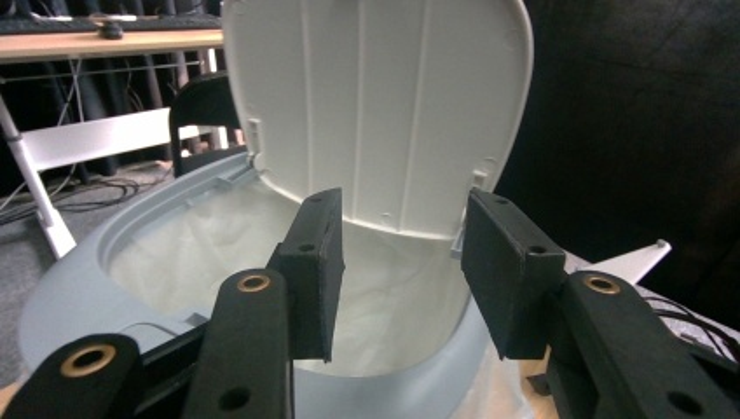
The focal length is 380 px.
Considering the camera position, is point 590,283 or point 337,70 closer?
point 590,283

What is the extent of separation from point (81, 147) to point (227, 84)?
1080mm

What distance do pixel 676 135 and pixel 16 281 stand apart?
6.830 ft

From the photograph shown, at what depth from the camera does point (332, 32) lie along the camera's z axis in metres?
0.192

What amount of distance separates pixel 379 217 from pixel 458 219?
0.050 metres

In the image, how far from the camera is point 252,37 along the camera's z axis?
0.211 m

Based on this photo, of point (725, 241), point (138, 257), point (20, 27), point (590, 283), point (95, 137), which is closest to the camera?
point (590, 283)

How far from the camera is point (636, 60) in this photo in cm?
103.4

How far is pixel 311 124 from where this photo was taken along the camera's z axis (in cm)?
22.7

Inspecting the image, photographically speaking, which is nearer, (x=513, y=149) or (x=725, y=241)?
(x=725, y=241)

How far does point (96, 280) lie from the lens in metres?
0.148

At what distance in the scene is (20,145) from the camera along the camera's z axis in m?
1.301

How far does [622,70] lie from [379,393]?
1.267 meters

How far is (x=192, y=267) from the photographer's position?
0.247 meters

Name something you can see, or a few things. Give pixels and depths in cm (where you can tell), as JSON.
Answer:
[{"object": "white lid", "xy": [384, 105], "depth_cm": 20.2}, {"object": "white bag liner", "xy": [260, 259]}]

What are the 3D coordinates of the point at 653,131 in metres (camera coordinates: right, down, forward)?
(0.798, -0.221, 1.057)

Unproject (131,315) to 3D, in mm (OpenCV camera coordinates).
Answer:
(-85, 37, 133)

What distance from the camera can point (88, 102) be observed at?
1.588m
